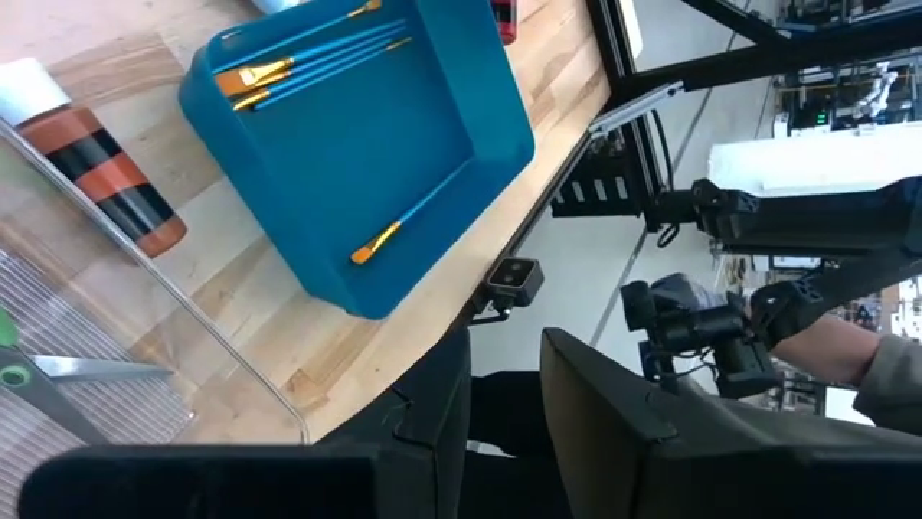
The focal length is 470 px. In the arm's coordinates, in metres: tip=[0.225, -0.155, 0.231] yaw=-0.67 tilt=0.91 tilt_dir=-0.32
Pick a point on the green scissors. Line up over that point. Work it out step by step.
Green scissors: at (33, 374)
Where the gripper would land: (155, 278)
Offset right in the picture ≈ -0.053 m
Offset up in the picture ≈ -0.042 m
Picture right, in the arm's axes = (cos(yaw), sin(yaw)) = (cos(-0.67), sin(-0.67)) = (0.784, -0.621)
Picture up, in the arm's axes = (-sin(yaw), cos(yaw)) = (0.621, 0.784)
Move = offset right × picture right + offset up × picture up = -0.053 × (0.784, -0.621) + (-0.042) × (0.621, 0.784) = (-0.068, 0.000) m
New position = tip + move = (0.225, -0.155) + (-0.068, 0.000) = (0.157, -0.155) m
Length of the move = √((-0.068)² + 0.000²) = 0.068 m
Already lined up (within 0.02 m)? 0.068 ≥ 0.02, so no
